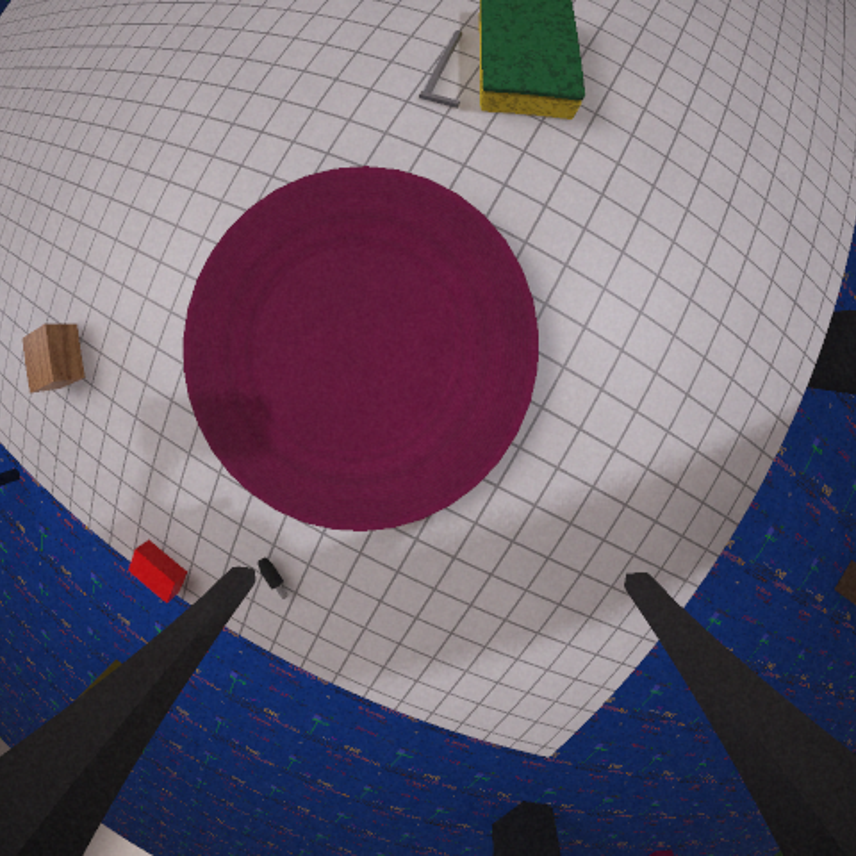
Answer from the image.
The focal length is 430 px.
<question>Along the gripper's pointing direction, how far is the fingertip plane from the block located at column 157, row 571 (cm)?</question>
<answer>Approximately 13.1 centimeters.</answer>
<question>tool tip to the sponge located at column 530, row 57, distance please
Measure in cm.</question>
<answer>About 27.3 centimeters.</answer>
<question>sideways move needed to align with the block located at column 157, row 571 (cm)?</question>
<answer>Something like 20.8 centimeters left.</answer>
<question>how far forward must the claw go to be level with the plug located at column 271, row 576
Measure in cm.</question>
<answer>13.8 centimeters or so.</answer>
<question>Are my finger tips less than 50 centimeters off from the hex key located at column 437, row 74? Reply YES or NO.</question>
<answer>YES</answer>
